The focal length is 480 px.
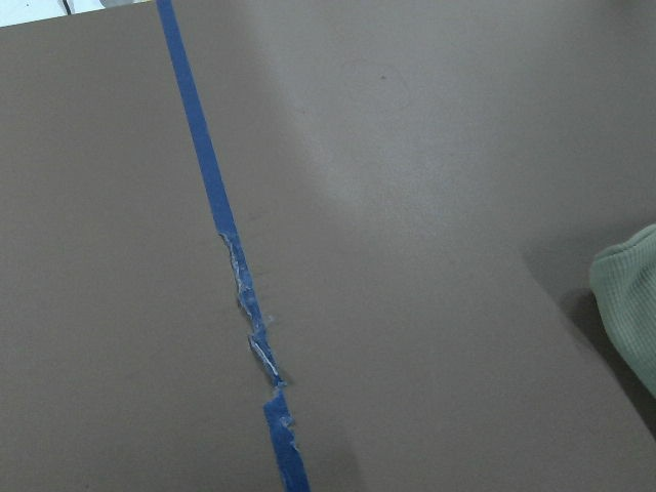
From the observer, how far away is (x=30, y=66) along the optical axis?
11.79 inches

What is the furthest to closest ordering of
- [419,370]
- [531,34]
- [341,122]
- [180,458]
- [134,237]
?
[531,34] > [341,122] > [134,237] > [419,370] > [180,458]

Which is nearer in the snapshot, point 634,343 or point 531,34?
point 634,343

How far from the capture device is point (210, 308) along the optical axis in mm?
228

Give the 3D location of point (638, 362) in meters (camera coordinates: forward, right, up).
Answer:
(0.224, 0.146, -0.054)

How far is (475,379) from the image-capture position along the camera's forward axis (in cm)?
21.8

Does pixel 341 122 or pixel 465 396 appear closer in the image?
pixel 465 396

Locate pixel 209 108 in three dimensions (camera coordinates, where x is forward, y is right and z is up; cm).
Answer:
(28.9, -7.2, 8.5)

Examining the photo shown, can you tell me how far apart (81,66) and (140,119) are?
6.2cm

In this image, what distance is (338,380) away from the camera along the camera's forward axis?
0.21 metres

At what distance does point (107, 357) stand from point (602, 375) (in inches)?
8.95

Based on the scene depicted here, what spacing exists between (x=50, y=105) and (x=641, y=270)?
0.34 m

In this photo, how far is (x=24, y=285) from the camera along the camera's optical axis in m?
0.23

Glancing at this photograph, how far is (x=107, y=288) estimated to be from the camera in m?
0.23

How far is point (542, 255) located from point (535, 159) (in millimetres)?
65

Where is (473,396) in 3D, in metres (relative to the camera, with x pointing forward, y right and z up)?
(0.214, 0.065, -0.066)

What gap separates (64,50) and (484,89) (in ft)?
0.89

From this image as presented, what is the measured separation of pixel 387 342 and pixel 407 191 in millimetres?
89

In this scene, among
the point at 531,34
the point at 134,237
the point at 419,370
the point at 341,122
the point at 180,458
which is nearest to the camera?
the point at 180,458

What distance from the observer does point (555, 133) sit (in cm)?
29.1

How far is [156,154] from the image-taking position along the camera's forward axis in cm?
27.1

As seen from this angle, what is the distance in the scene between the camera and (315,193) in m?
0.26

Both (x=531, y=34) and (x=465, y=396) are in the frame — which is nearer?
(x=465, y=396)
